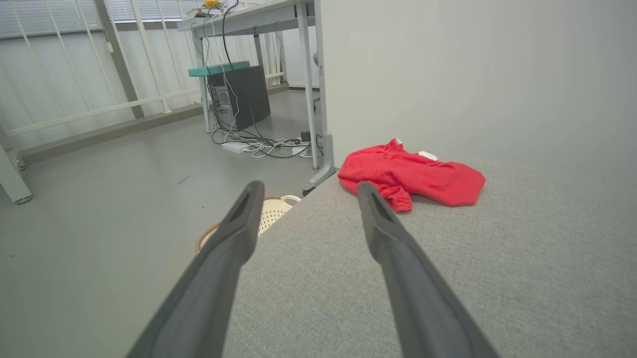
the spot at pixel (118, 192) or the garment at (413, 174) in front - the garment at (413, 174)
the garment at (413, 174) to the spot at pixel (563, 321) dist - 21 cm
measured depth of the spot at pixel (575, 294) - 20 cm
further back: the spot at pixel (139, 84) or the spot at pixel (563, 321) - the spot at pixel (139, 84)
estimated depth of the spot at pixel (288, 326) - 21 cm
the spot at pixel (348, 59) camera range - 86 cm
